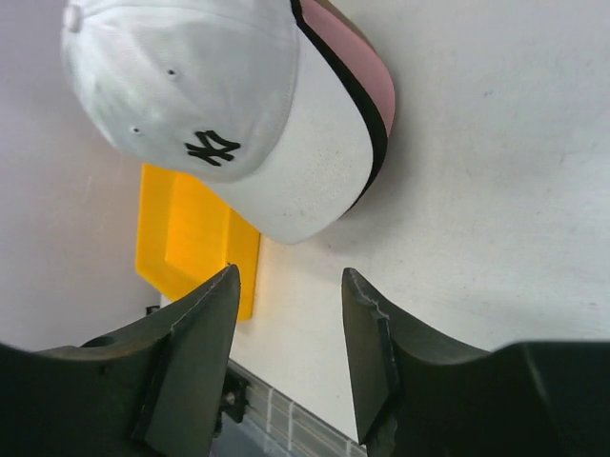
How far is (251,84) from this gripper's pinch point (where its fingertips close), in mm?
158

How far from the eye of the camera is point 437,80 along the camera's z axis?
0.326 metres

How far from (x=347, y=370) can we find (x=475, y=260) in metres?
0.187

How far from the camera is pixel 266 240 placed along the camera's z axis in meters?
0.523

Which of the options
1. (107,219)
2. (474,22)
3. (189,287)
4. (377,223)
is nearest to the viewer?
(474,22)

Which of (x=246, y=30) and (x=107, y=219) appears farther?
(x=107, y=219)

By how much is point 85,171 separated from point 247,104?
64.8 cm

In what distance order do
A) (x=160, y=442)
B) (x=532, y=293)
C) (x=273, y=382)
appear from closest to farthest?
1. (x=160, y=442)
2. (x=532, y=293)
3. (x=273, y=382)

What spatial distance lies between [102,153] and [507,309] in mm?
791

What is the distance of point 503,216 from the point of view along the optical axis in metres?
0.283

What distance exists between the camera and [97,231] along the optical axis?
2.569ft

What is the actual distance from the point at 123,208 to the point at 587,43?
818 millimetres

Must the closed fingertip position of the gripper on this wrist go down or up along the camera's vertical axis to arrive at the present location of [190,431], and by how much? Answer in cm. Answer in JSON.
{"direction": "down", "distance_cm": 3.0}

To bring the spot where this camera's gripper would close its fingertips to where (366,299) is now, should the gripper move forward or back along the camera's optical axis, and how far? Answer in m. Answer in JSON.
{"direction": "back", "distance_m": 0.043}

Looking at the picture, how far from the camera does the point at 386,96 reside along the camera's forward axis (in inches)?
12.62

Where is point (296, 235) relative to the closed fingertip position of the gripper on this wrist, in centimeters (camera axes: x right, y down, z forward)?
(-0.1, -1.5, 17.4)

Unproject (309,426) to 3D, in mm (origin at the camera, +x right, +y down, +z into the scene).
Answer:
(5, 233, 451)

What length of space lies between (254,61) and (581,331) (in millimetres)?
282

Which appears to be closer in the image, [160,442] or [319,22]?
[160,442]

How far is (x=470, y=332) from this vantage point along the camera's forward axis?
301 mm

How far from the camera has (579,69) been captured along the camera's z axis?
0.248 meters

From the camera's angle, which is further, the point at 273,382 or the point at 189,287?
the point at 189,287

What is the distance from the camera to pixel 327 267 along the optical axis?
43.0cm

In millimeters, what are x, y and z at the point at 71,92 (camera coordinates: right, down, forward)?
(-460, -278, 725)

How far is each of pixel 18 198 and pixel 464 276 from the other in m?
0.775

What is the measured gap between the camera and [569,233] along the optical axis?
25.1 cm

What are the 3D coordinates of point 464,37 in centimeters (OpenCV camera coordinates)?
(13.3, -16.4, 30.8)
